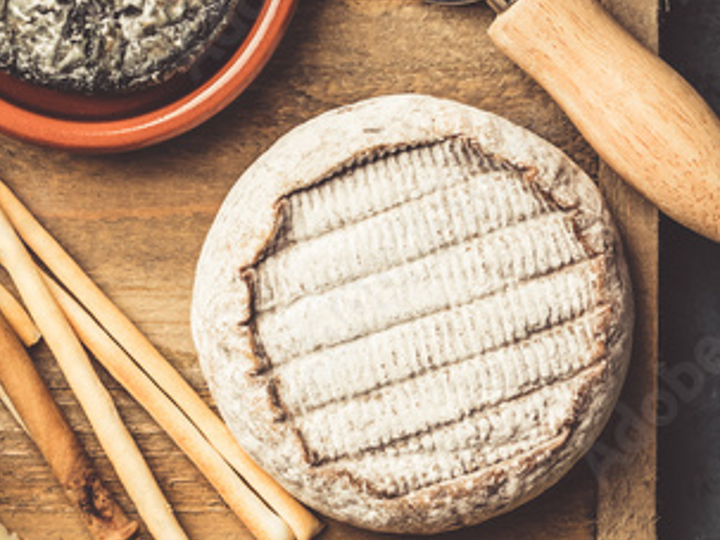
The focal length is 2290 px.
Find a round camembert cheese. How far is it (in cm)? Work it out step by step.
Pixel: (412, 312)
Edge pixels: (217, 217), (607, 407)
Span in the image = √((607 - 217)² + (407 - 217)²) = 434 px
True span ≈ 10.7 cm
Depth = focal length × true span / span in the image = 2290 × 10.7 / 434 = 56.5 cm
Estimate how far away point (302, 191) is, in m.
0.563
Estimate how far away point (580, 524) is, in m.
0.585
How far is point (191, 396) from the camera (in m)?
0.581
